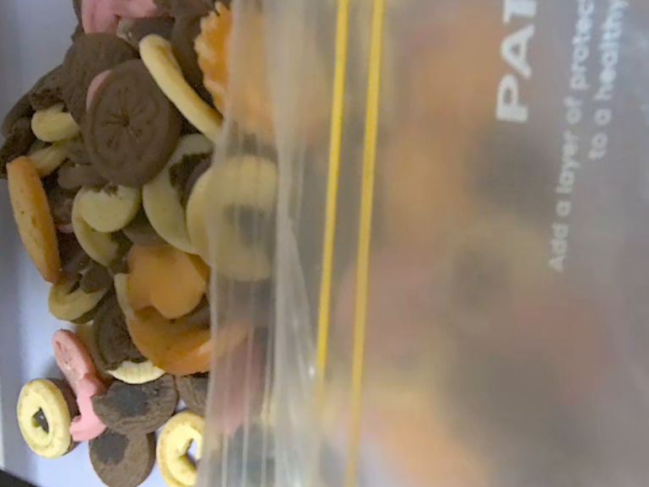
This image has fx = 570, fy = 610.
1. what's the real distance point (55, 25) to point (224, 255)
6 in
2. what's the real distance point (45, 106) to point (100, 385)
4 in
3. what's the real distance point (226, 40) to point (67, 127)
3 in
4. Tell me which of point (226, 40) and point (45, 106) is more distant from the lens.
point (45, 106)
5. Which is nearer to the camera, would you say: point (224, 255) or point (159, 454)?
point (224, 255)
